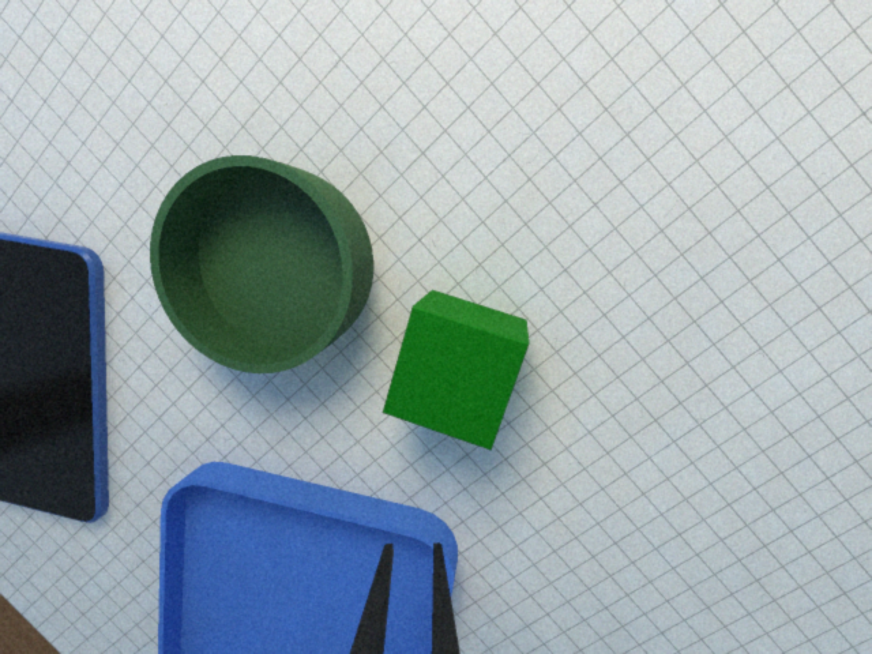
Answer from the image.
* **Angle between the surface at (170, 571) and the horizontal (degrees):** 88
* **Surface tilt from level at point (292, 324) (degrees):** 0
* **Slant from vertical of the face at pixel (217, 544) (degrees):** 90
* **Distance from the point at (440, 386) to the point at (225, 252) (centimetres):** 11
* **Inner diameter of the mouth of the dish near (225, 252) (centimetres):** 8
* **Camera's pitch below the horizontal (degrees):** 75
